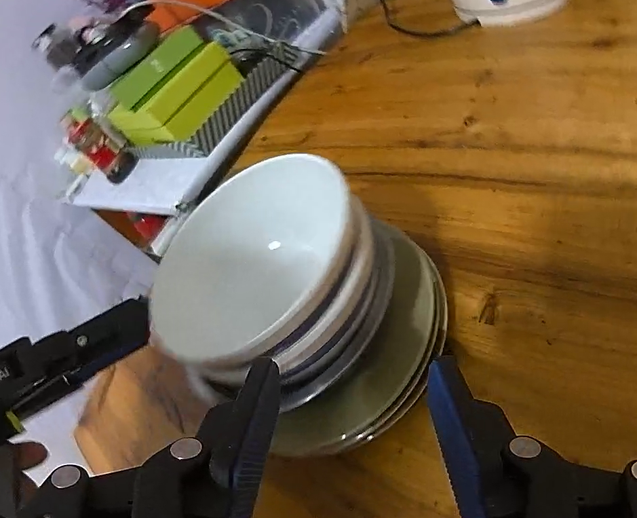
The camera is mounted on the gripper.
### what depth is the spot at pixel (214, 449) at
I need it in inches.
3.1 in.

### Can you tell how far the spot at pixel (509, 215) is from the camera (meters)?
0.237 m.

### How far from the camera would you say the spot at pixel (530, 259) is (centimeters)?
21.3 cm.

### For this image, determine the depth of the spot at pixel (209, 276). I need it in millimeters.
205 mm.

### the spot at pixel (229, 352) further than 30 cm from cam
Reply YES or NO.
NO.

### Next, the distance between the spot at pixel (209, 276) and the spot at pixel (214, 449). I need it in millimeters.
133 mm.

